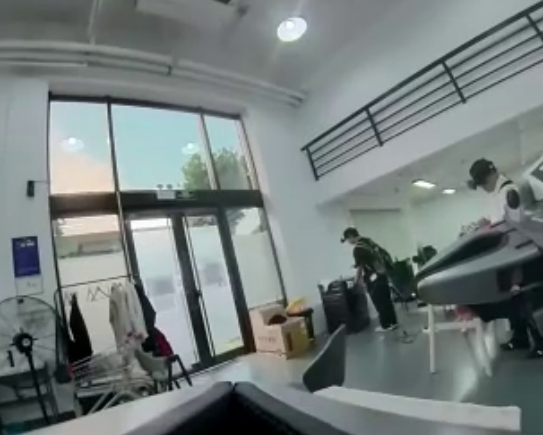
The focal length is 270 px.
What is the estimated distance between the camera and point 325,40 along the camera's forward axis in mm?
5057

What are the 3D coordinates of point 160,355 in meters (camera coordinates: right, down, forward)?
(-1.246, 1.573, 2.664)

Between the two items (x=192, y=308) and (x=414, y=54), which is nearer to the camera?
(x=192, y=308)

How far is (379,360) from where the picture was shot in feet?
8.97

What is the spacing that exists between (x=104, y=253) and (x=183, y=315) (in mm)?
1413

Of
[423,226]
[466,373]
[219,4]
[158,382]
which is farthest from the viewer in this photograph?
[423,226]

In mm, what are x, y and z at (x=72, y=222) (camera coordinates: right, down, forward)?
(-2512, 11, 2899)

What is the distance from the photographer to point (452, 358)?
2220 mm

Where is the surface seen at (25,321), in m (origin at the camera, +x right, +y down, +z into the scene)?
(-2.546, 1.038, 2.001)

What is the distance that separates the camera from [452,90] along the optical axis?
3.82 m

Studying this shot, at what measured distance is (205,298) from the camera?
3.85 metres

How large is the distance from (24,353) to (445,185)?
7.48 m

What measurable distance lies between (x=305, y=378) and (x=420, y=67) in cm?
501.3

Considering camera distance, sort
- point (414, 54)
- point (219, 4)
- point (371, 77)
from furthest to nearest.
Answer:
point (371, 77) > point (414, 54) > point (219, 4)

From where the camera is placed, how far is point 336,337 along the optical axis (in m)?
1.32

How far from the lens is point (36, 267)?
2279mm

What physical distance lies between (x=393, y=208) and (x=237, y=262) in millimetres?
4934

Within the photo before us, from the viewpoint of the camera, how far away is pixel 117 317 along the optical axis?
2.62 meters

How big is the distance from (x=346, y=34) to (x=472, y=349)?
220.11 inches

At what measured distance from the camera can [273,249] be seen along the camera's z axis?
198.27 inches

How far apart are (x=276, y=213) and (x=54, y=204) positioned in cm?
356.3

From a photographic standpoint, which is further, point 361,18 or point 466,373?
point 361,18

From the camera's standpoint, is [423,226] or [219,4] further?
[423,226]
